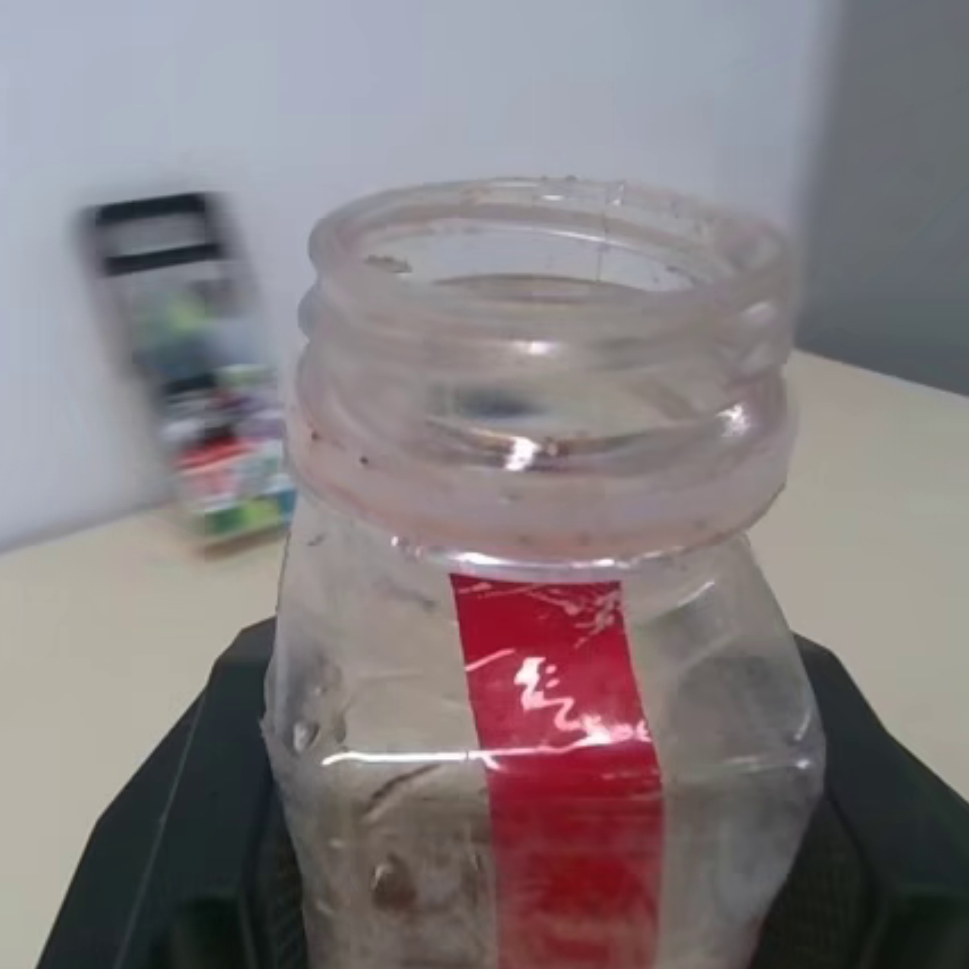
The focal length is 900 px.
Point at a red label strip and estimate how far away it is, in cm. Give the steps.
Pixel: (576, 808)
Opposite edges: (495, 838), (662, 821)
Size in the image = √((662 − 495)² + (838 − 821)²) = 168 px
True size ≈ 1.1 cm
Distance = focal length × true size ÷ size in the image = 900 × 1.1 ÷ 168 = 5.9 cm
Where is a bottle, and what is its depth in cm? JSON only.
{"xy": [542, 729], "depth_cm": 6.0}
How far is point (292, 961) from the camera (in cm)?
6.5
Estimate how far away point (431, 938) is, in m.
0.065
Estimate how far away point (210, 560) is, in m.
0.488
